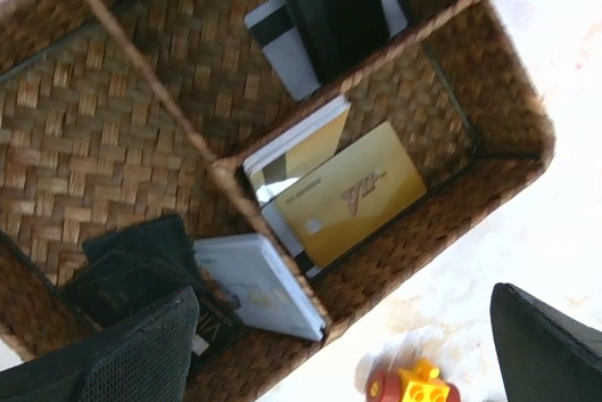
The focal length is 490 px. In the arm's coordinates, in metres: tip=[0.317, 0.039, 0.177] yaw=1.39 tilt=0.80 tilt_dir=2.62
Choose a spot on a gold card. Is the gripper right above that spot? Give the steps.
Gold card: pixel (344, 201)
Spot straight below the gripper: (290, 252)
Error right in the picture ≈ 0.051 m
Error up in the picture ≈ 0.018 m
Picture right, in the arm's axes = (cos(yaw), sin(yaw)) = (cos(1.39), sin(1.39)) = (0.180, 0.984)
Picture up, in the arm's axes = (-sin(yaw), cos(yaw)) = (-0.984, 0.180)
Move = error right × picture right + error up × picture up = 0.051 × (0.180, 0.984) + 0.018 × (-0.984, 0.180) = (-0.009, 0.053) m
New position = tip + move = (0.317, 0.039) + (-0.009, 0.053) = (0.308, 0.092) m
Length of the move = √((-0.009)² + 0.053²) = 0.054 m
Lined up (within 0.02 m)? 0.054 ≥ 0.02, so no
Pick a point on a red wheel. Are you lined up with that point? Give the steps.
Red wheel: pixel (384, 386)
Spot straight below the gripper: (290, 252)
Error right in the picture ≈ 0.072 m
Error up in the picture ≈ -0.102 m
Picture right, in the arm's axes = (cos(yaw), sin(yaw)) = (cos(1.39), sin(1.39)) = (0.180, 0.984)
Picture up, in the arm's axes = (-sin(yaw), cos(yaw)) = (-0.984, 0.180)
Move = error right × picture right + error up × picture up = 0.072 × (0.180, 0.984) + (-0.102) × (-0.984, 0.180) = (0.113, 0.052) m
New position = tip + move = (0.317, 0.039) + (0.113, 0.052) = (0.430, 0.091) m
Length of the move = √(0.113² + 0.052²) = 0.124 m
Lined up (within 0.02 m)? 0.124 ≥ 0.02, so no
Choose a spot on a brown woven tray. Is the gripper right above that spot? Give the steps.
Brown woven tray: pixel (72, 123)
Spot straight below the gripper: (290, 252)
Error right in the picture ≈ -0.101 m
Error up in the picture ≈ 0.062 m
Picture right, in the arm's axes = (cos(yaw), sin(yaw)) = (cos(1.39), sin(1.39)) = (0.180, 0.984)
Picture up, in the arm's axes = (-sin(yaw), cos(yaw)) = (-0.984, 0.180)
Move = error right × picture right + error up × picture up = -0.101 × (0.180, 0.984) + 0.062 × (-0.984, 0.180) = (-0.079, -0.088) m
New position = tip + move = (0.317, 0.039) + (-0.079, -0.088) = (0.238, -0.049) m
Length of the move = √((-0.079)² + (-0.088)²) = 0.118 m
Lined up (within 0.02 m)? 0.118 ≥ 0.02, so no
